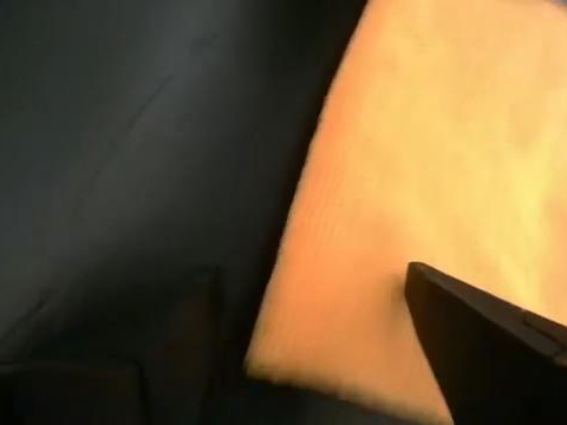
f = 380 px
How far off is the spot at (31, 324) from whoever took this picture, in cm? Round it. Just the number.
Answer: 8
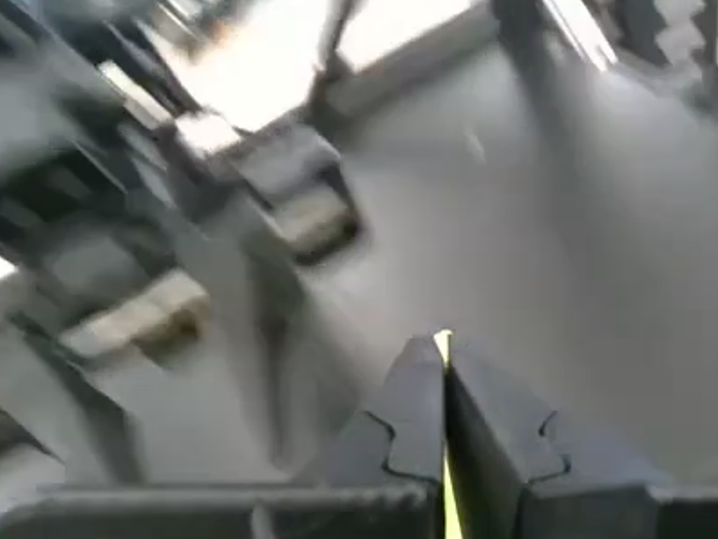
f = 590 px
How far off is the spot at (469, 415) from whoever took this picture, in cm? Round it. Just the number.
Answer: 8
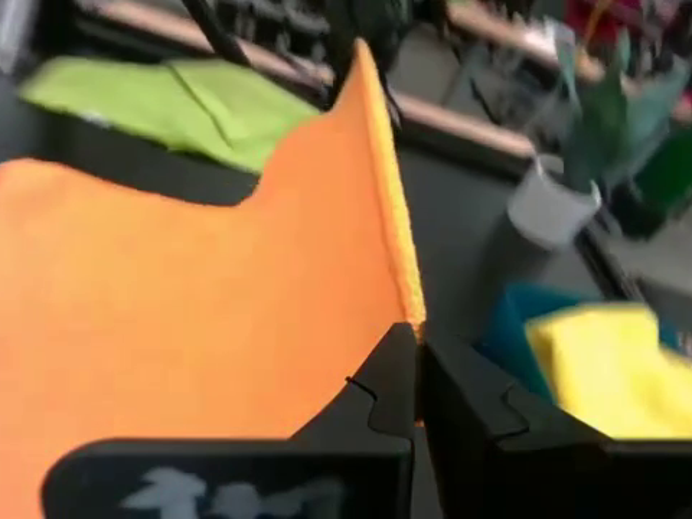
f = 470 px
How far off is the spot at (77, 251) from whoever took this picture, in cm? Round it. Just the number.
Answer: 34
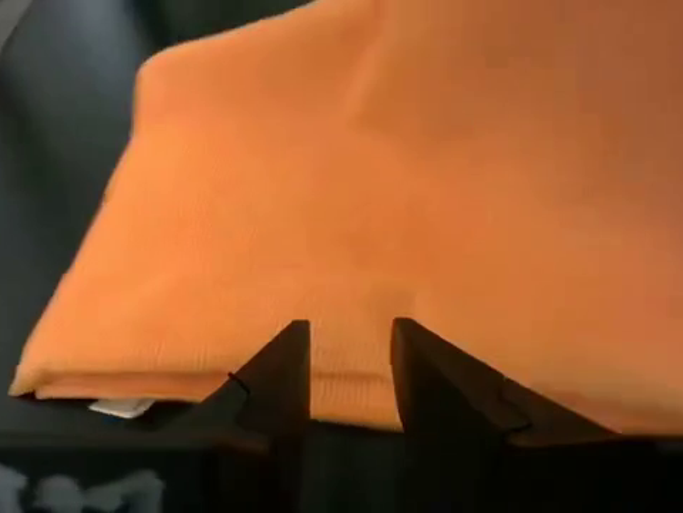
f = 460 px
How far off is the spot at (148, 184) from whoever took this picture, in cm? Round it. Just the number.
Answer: 21
